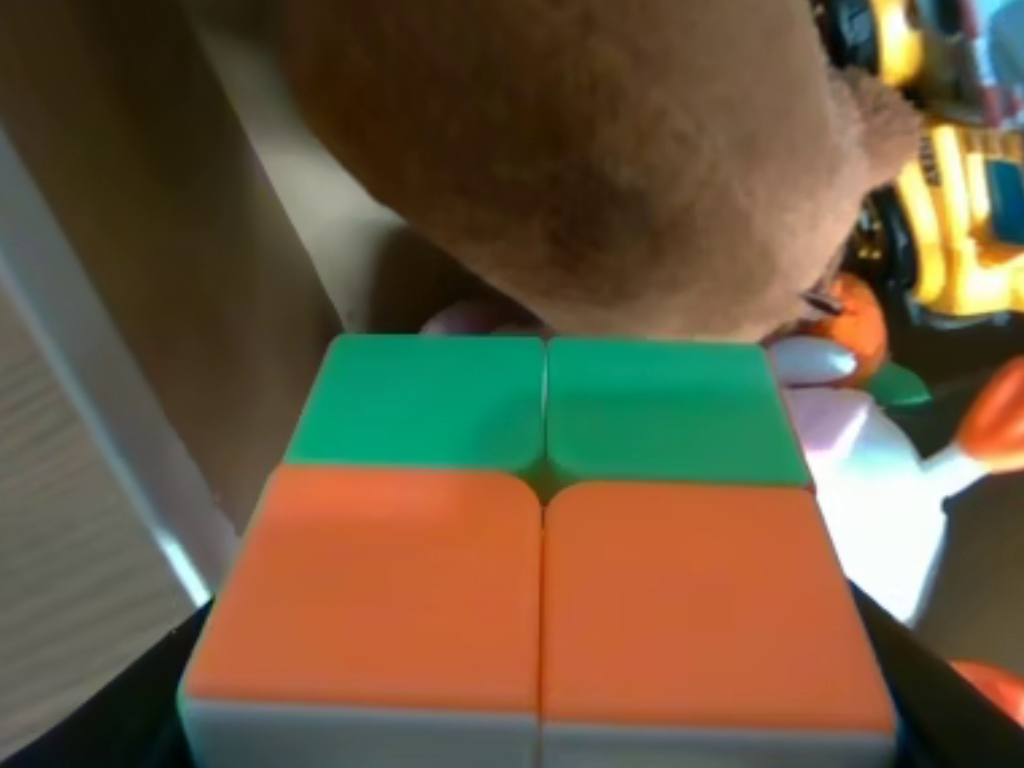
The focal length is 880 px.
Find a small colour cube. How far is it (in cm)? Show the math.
Pixel: (664, 408)
Opposite edges: (548, 413), (785, 413)
Size in pixels = 785 - 548 = 237 px
Actual size ≈ 2.4 cm
Distance = focal length × actual size / size in pixels = 880 × 2.4 / 237 = 8.9 cm
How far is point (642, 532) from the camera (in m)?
0.074
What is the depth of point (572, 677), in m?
0.062
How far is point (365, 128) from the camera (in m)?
0.122
